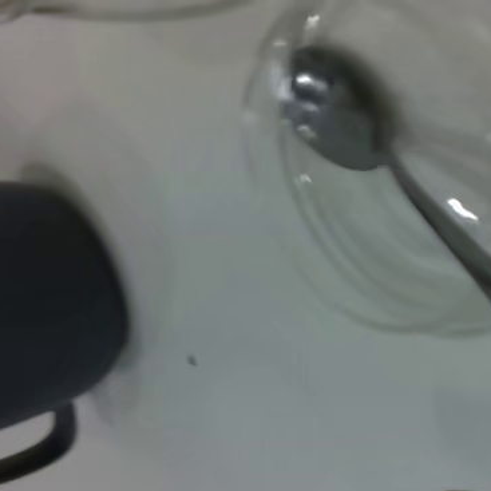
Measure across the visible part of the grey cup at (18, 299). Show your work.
Actual size ~ 12.4 cm
Opposite edges: (18, 183), (18, 478)
Size in the image = 478 - 183 = 295 px
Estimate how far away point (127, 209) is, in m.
0.29
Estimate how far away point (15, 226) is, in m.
0.30
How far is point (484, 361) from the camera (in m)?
0.20
